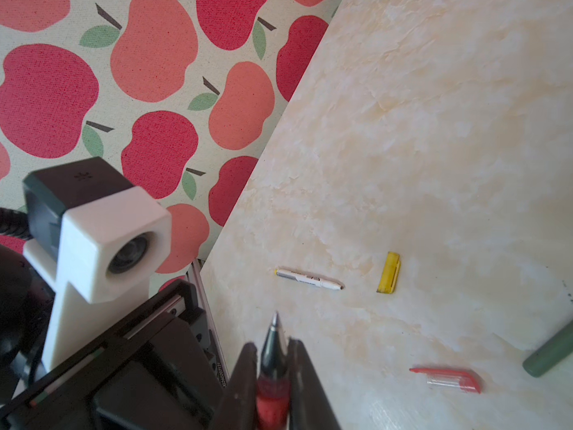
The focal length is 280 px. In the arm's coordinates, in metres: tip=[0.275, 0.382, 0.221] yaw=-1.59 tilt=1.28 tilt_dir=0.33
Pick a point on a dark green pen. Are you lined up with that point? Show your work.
Dark green pen: at (536, 361)
Going straight down, the gripper lands at: (486, 396)
Gap right in the image ≈ 0.039 m
Gap up in the image ≈ 0.016 m
Image right, in the arm's axes = (cos(yaw), sin(yaw)) = (cos(-1.59), sin(-1.59)) = (-0.019, -1.000)
Image up, in the arm's axes = (-sin(yaw), cos(yaw)) = (1.000, -0.019)
Move = gap right × image right + gap up × image up = 0.039 × (-0.019, -1.000) + 0.016 × (1.000, -0.019) = (0.015, -0.039) m
Target = tip + move = (0.275, 0.382) + (0.015, -0.039) = (0.290, 0.343) m
Length of the move = √(0.015² + (-0.039)²) = 0.042 m
Lined up (within 0.02 m)? 0.042 ≥ 0.02, so no
